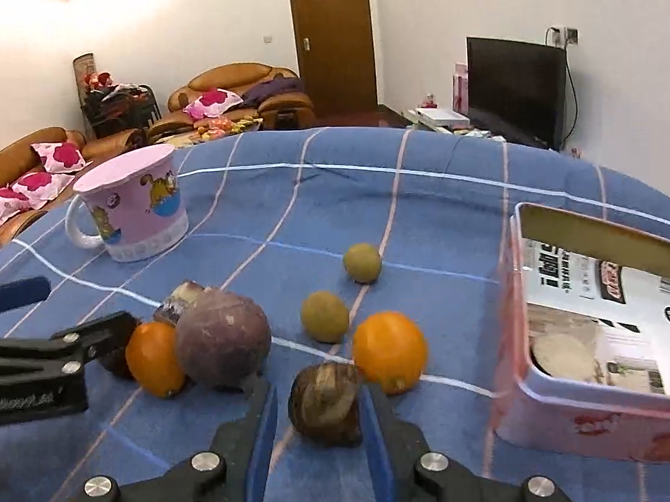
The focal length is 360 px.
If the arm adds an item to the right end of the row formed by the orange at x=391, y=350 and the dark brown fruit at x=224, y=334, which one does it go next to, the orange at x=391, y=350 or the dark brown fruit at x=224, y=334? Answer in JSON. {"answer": "the orange"}
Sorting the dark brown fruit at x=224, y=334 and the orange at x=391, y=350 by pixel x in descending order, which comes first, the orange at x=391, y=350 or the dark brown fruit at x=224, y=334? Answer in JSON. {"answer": "the orange"}
